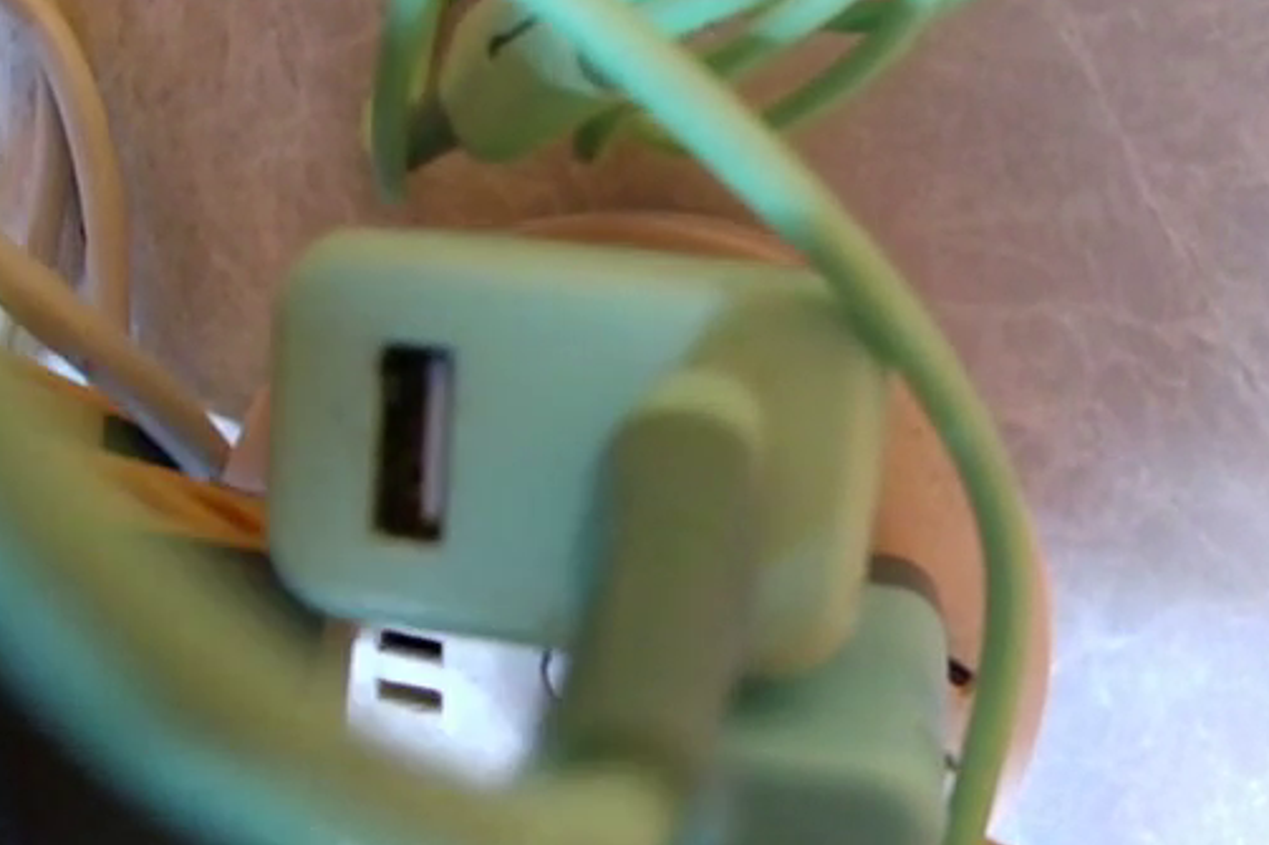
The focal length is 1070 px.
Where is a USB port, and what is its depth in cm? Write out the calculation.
Location: (412, 437)
Endpoints: (408, 541), (416, 346)
Span in pixels = √((416 - 408)² + (541 - 346)²) = 195 px
Real span ≈ 1.3 cm
Distance = focal length × real span / span in pixels = 1070 × 1.3 / 195 = 7.1 cm
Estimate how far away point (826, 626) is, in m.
0.068
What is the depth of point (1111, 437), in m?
0.138
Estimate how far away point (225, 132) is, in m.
0.135
